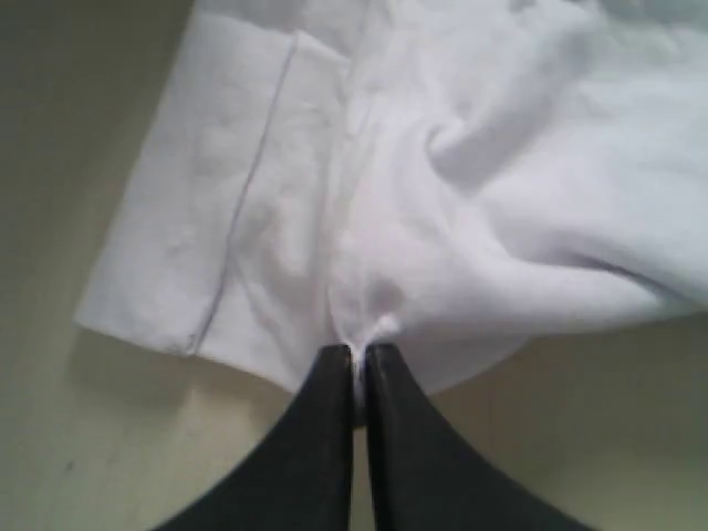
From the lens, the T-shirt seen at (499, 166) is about 19.0 centimetres away.
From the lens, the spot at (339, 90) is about 21.6 centimetres away.
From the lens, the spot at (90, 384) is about 20.9 centimetres away.
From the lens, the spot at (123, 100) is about 23.0 centimetres away.
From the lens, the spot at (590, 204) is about 17.4 centimetres away.
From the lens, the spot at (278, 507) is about 6.3 centimetres away.
